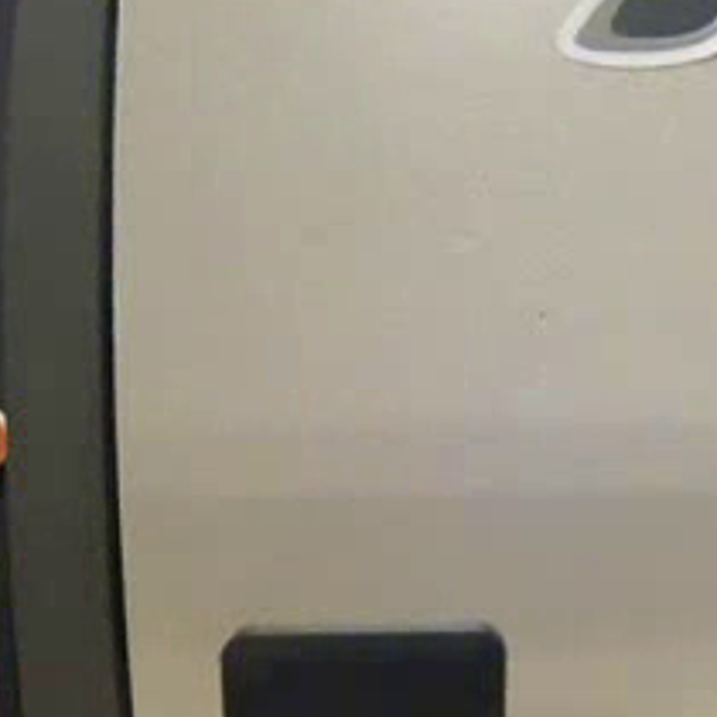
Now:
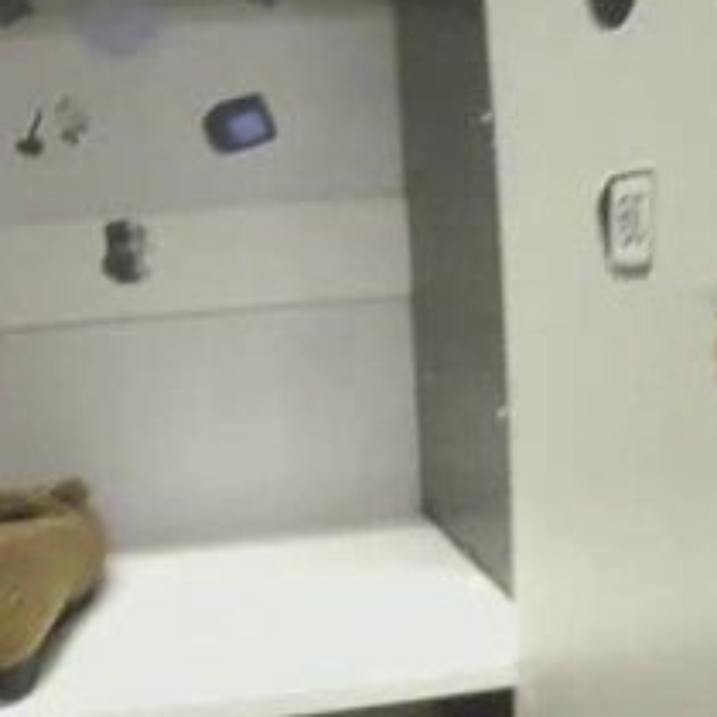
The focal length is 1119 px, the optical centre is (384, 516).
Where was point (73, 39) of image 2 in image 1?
hidden
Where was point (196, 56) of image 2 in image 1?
out of view
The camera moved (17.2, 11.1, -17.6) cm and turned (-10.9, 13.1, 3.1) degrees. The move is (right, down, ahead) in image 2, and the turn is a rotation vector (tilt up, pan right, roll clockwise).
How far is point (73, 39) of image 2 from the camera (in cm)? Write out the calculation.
Match in image 1: hidden, so can't triangulate
Depth by eye ≈ 62.9 cm
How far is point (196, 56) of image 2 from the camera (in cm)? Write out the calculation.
Match in image 1: out of view, so can't triangulate
Depth by eye ≈ 64.7 cm
